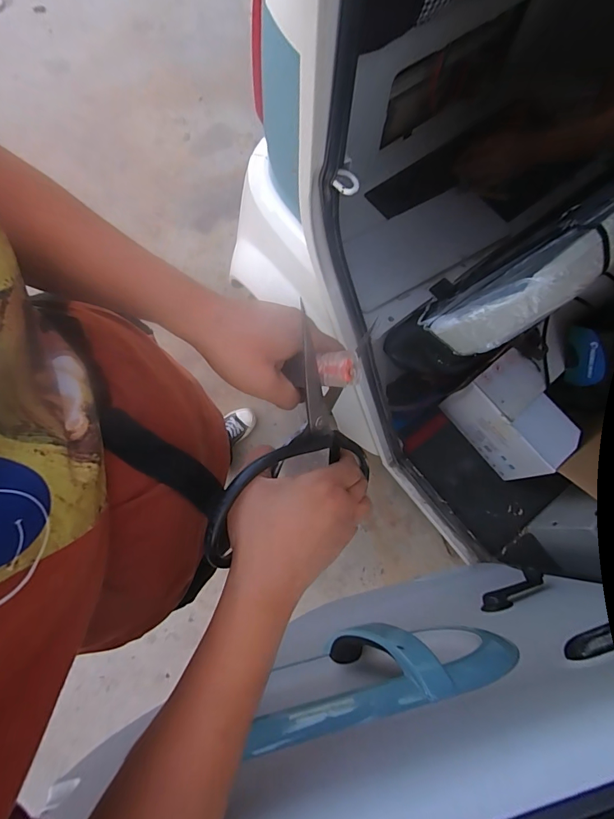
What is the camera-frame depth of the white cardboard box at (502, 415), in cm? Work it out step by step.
Opposite edges: (480, 374), (555, 472)
Real span across the line of sight ≈ 31.9 cm
Apparent span = √((555 - 480)² + (472 - 374)²) = 123 px
Focal length ≈ 400 px
Distance = focal length · real span / apparent span = 400 · 31.9 / 123 = 103.7 cm
